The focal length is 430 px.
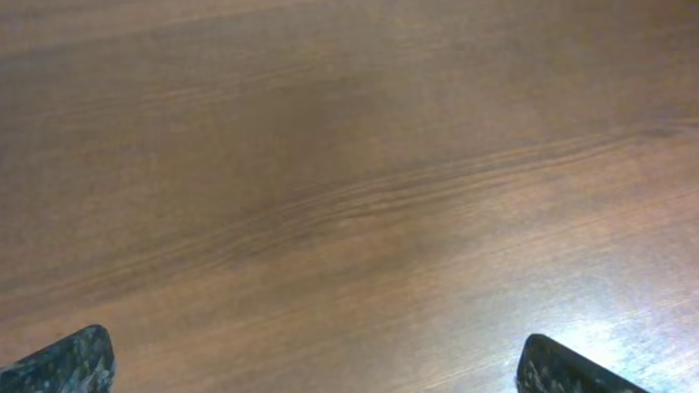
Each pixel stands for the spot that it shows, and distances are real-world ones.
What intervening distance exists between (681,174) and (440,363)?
383 millimetres

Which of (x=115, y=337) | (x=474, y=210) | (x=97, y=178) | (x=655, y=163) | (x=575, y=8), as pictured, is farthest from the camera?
(x=575, y=8)

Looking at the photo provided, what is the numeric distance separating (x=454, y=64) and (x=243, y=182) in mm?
286

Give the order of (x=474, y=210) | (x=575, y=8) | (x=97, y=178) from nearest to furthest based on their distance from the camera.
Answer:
(x=97, y=178) → (x=474, y=210) → (x=575, y=8)

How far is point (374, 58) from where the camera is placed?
0.497 meters

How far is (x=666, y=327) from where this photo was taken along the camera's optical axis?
46.8 centimetres

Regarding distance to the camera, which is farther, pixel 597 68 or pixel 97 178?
pixel 597 68

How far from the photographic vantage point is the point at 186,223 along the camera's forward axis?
403 mm

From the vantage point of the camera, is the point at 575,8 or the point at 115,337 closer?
the point at 115,337

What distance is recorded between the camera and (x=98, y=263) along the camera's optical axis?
1.237 ft

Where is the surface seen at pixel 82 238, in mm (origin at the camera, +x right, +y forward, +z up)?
(-250, 381, -39)

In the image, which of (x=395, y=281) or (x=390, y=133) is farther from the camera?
(x=390, y=133)

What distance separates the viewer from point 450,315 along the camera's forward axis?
42.6 centimetres

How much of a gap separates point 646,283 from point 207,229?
473 millimetres

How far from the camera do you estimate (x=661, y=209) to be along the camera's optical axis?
0.510m

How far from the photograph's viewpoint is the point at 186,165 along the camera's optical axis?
1.376 ft

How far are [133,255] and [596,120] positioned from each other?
542 millimetres

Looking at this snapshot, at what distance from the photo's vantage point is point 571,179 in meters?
0.499

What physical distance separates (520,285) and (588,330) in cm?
8.4

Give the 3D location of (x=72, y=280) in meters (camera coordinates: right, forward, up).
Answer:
(-0.252, 0.368, -0.076)

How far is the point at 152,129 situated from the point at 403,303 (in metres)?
0.308

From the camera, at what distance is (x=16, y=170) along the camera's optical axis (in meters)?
0.386

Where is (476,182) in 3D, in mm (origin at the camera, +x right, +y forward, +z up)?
(138, 475, 16)
